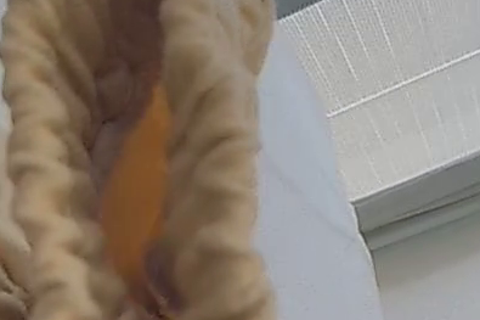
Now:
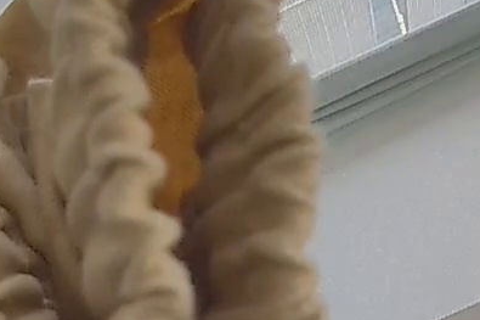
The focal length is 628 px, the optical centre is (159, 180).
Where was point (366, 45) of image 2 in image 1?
out of view
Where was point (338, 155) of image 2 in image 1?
out of view
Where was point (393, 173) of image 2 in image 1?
out of view
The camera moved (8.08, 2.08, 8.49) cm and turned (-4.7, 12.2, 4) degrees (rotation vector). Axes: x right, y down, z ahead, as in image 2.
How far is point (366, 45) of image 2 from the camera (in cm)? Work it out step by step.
Match in image 1: out of view, so can't triangulate
Estimated depth ≈ 209.5 cm
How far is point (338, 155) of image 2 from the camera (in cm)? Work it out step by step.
Match in image 1: out of view, so can't triangulate
Estimated depth ≈ 206.4 cm
